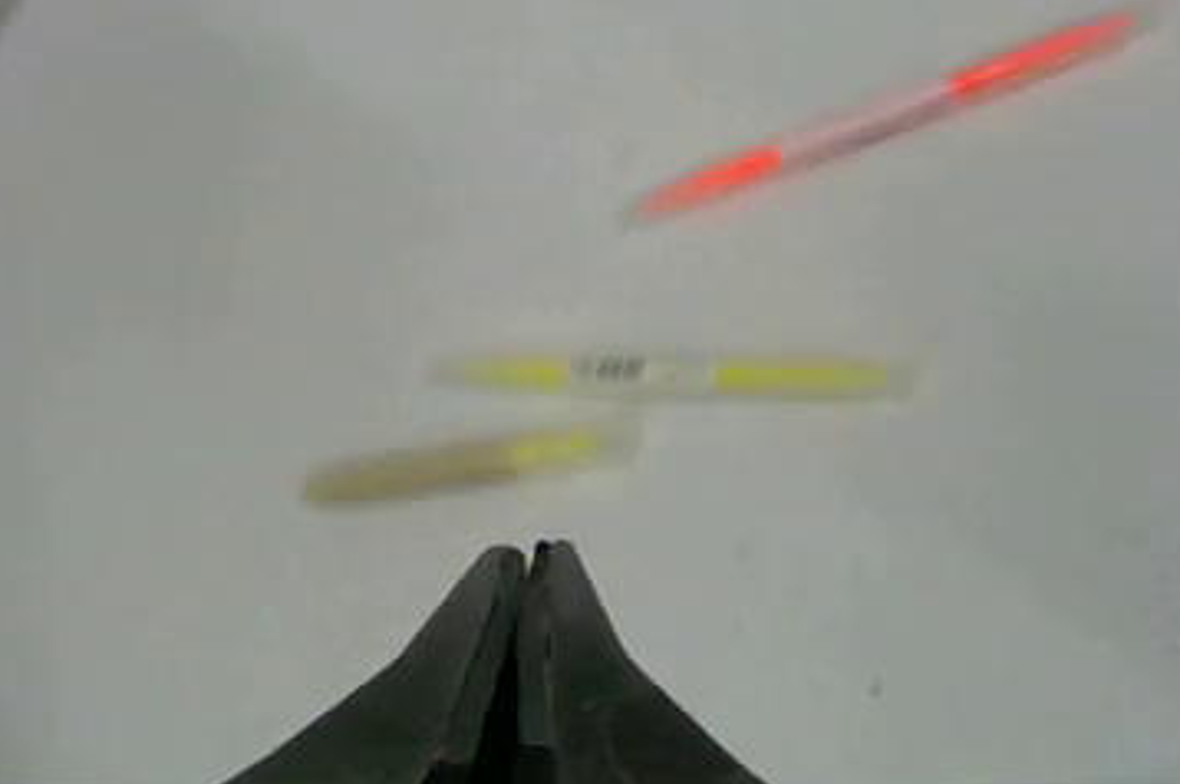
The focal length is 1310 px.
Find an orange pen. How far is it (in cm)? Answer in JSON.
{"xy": [1056, 51], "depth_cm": 33.1}
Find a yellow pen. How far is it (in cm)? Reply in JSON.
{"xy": [618, 377], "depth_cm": 36.7}
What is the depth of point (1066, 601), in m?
0.290
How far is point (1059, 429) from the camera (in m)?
0.302
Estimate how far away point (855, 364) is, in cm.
33.3
